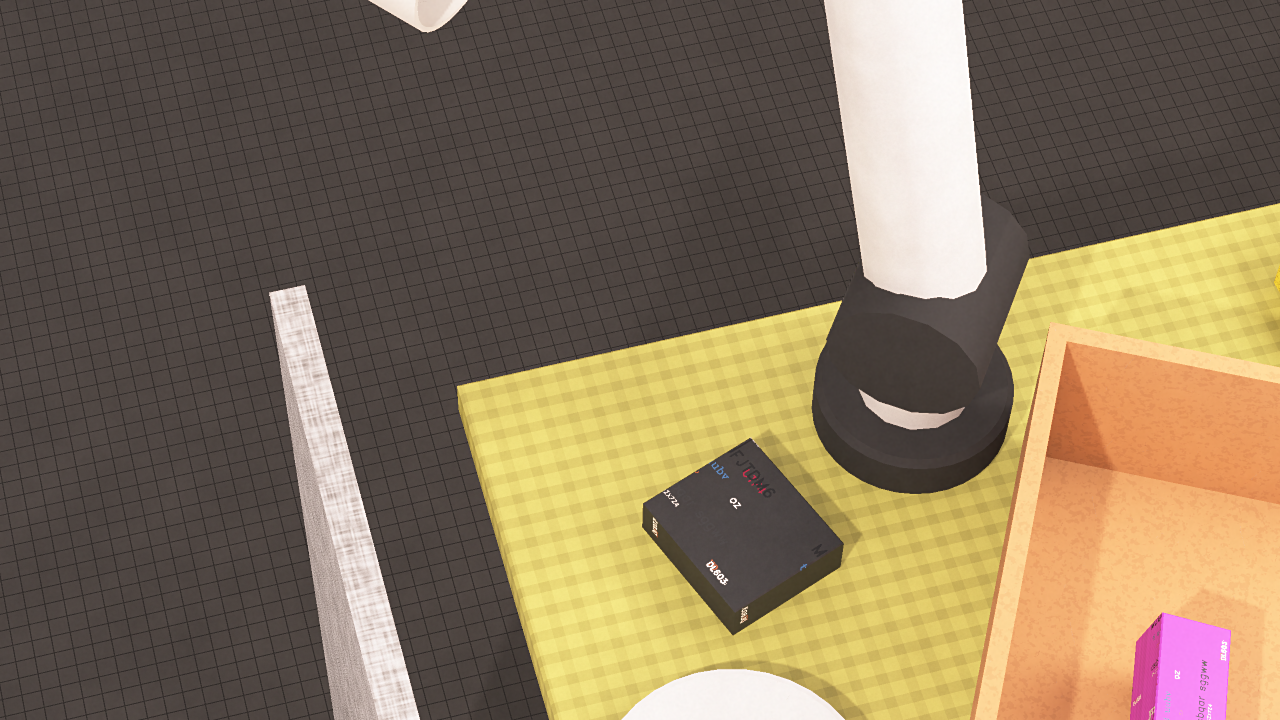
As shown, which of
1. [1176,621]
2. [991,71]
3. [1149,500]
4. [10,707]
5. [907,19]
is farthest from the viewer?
[991,71]

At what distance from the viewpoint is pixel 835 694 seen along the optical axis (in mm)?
1618

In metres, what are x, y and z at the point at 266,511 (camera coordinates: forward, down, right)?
(2.611, 0.134, -0.331)

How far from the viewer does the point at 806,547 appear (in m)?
1.638

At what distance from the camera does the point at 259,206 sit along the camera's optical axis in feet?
9.184

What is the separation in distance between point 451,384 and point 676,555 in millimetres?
1061

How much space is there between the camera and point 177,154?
2.833 m

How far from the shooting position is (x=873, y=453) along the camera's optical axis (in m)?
1.667

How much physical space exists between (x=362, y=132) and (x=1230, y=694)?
1.426 metres

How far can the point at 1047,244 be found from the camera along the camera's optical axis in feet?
9.151

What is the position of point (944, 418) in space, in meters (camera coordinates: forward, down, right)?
(1.672, 0.033, 0.173)

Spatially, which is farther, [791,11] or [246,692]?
[791,11]

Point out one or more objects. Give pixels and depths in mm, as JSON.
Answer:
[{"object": "box", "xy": [742, 535], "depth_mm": 1642}]

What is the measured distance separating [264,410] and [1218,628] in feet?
4.189

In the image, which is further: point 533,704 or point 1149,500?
point 533,704

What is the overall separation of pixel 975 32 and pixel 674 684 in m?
1.466

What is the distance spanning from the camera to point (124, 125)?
2.852 meters

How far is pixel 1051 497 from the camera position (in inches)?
66.46
